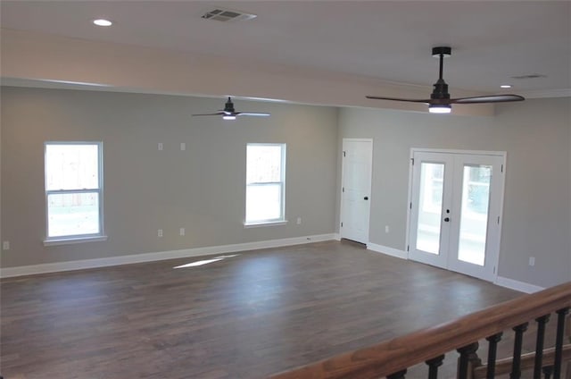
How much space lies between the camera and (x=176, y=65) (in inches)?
173

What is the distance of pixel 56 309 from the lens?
557 cm

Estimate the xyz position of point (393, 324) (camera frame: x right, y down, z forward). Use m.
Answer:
(1.26, 1.57, 5.37)

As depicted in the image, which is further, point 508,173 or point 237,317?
point 508,173

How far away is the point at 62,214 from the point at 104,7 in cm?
524

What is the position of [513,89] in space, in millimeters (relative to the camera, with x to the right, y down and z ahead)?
(3117, -1360, 6312)

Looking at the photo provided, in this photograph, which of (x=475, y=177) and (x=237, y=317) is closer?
(x=237, y=317)

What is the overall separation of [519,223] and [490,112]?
5.58 feet

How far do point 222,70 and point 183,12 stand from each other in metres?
1.72

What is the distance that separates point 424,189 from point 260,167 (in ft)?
10.1

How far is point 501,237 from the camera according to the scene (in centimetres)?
696

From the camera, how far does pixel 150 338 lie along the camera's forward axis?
15.9ft

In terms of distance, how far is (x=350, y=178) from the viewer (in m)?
9.55

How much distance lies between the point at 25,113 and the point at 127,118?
1434 millimetres

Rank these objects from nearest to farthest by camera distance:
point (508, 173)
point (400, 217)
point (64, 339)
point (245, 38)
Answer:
point (245, 38) < point (64, 339) < point (508, 173) < point (400, 217)

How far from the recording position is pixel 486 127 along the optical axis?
7.11 m

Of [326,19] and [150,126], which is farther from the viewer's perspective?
[150,126]

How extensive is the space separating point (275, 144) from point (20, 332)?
5.43 m

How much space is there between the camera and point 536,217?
6559 mm

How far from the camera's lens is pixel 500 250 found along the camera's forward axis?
6.98 metres

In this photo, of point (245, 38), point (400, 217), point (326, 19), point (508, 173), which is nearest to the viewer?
point (326, 19)

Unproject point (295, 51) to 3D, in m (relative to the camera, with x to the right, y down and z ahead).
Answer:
(0.09, -1.20, 4.00)

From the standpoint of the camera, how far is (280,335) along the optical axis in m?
5.00
